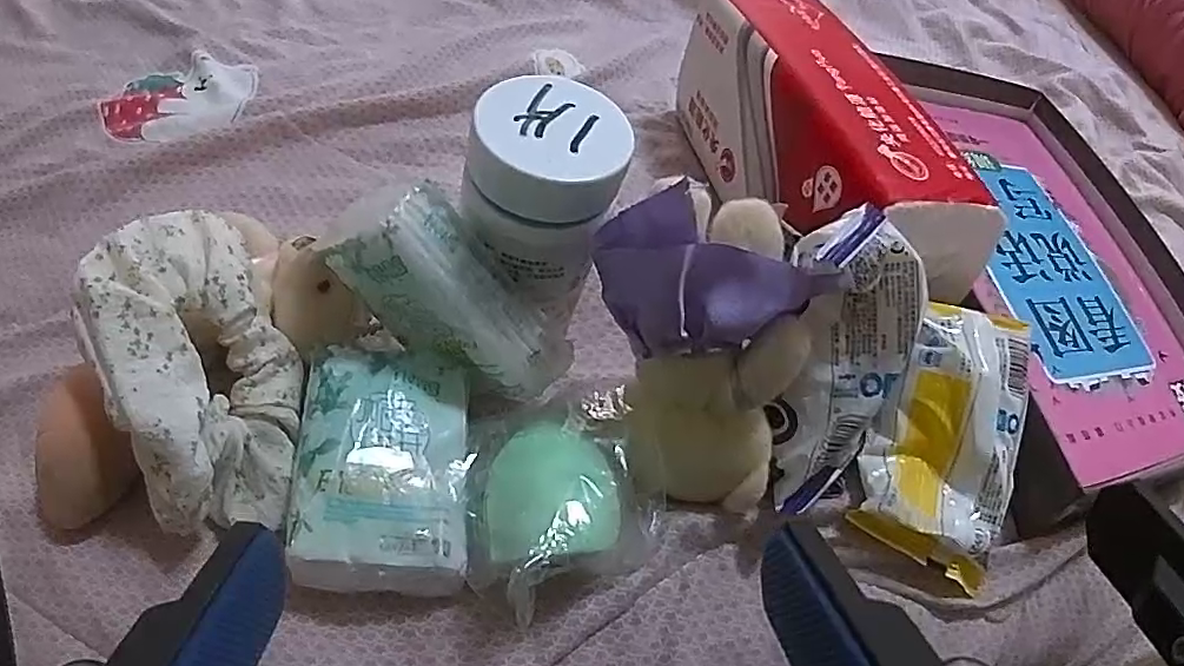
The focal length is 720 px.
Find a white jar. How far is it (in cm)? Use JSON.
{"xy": [547, 153], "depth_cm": 19.8}
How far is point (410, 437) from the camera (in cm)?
21.1
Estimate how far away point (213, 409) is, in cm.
20.3
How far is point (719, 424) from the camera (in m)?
0.211
